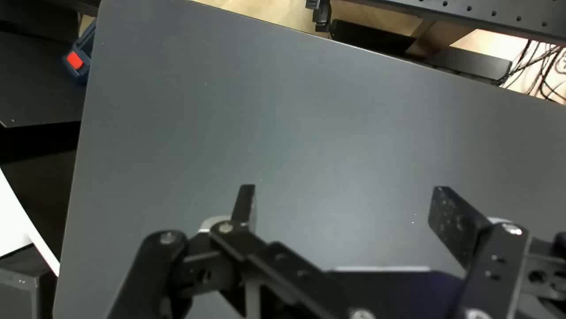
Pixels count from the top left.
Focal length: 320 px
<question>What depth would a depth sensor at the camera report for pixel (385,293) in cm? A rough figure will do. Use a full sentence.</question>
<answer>In this image, the depth of pixel (385,293) is roughly 9 centimeters.</answer>
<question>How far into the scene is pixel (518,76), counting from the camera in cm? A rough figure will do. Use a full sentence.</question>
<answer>In camera coordinates, pixel (518,76) has a depth of 111 centimeters.</answer>
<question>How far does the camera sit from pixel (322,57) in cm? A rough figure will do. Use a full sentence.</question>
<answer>The distance between the lens and pixel (322,57) is 47 centimeters.</answer>
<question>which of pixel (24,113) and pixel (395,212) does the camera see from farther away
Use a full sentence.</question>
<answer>In this photo, of pixel (24,113) and pixel (395,212), the more distant one is pixel (24,113).</answer>
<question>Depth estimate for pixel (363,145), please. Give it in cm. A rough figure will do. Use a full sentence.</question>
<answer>From the look of it, pixel (363,145) is 48 centimeters from the camera.</answer>
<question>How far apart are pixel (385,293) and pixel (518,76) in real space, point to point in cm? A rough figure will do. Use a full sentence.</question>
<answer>Between pixel (385,293) and pixel (518,76), the distance is 132 centimeters.</answer>
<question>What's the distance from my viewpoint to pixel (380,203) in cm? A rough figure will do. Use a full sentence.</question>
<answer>In camera coordinates, pixel (380,203) has a depth of 49 centimeters.</answer>
